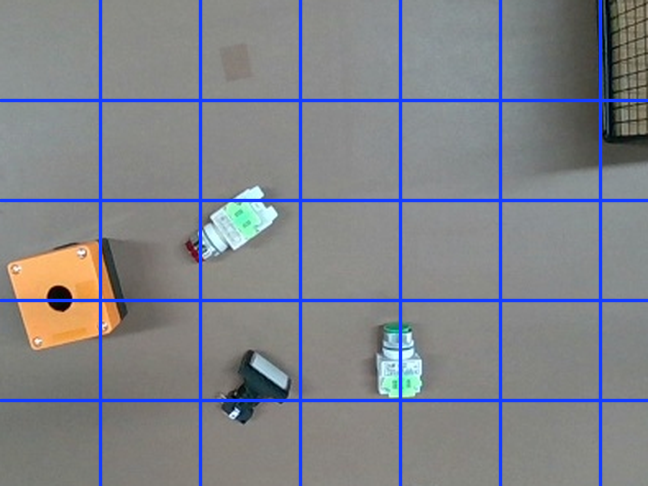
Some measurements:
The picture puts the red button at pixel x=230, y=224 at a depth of 22 in.
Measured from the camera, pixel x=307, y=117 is 22 in away.
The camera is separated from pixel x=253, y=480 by 24 in.
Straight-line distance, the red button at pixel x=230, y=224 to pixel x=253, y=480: 10 in.
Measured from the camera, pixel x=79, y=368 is 23 in away.
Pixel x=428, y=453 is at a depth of 24 in.
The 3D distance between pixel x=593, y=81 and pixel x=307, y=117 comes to 10 in.
